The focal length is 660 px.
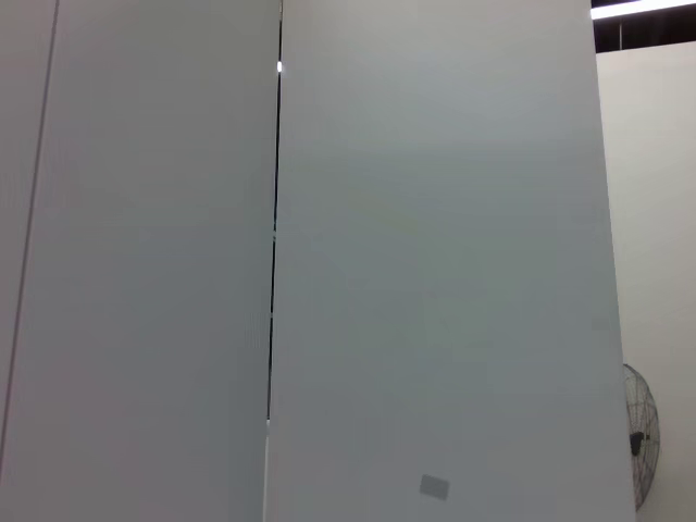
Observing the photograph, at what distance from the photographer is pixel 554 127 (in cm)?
77.2

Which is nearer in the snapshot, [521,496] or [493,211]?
[521,496]

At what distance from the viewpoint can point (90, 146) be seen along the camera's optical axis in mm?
522

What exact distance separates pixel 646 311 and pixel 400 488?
2.015m

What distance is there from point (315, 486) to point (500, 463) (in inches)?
8.23

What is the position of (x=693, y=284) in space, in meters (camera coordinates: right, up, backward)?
(1.281, -0.075, -2.434)

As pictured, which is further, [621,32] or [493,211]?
[621,32]

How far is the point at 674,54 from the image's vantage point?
109.40 inches

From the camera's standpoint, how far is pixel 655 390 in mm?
2384

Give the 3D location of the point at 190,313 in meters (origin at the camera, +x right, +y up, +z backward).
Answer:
(-0.146, -0.049, -0.646)

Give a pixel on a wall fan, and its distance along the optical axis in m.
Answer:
(642, 445), 2.378 m

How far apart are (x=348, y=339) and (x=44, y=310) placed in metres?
0.392

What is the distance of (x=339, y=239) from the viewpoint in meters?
0.819

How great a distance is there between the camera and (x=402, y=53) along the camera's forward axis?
851 millimetres

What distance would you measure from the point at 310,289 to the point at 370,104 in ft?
0.819

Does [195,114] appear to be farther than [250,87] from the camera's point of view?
No

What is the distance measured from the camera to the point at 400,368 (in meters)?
0.762

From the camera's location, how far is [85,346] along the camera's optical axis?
19.76 inches
